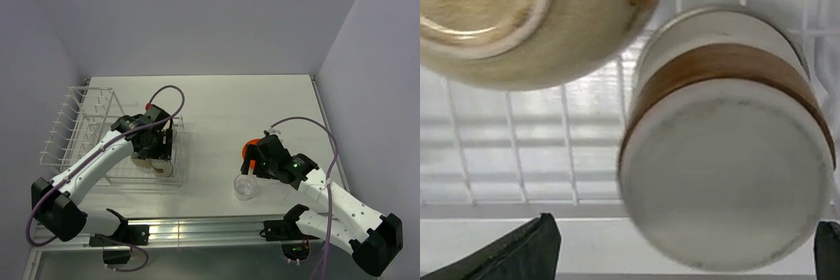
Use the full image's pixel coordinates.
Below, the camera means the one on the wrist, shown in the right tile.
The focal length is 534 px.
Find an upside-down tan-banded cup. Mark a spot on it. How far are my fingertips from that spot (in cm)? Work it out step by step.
Where the fingertips would meet: pixel (684, 229), depth ≈ 14.9 cm
Upside-down tan-banded cup: pixel (726, 157), depth ≈ 15.4 cm
Ahead = object depth - fingertip depth = 15.4 - 14.9 = 0.5 cm
Right of the fingertips ≈ 1.2 cm
Down from the fingertips ≈ -2.0 cm
Total distance = sqrt(ahead^2 + right^2 + down^2) = sqrt(0.5^2 + 1.2^2 + (-2.0)^2) = 2.4 cm
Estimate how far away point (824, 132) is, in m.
0.156
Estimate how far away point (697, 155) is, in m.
0.154
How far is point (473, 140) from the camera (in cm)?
29.9
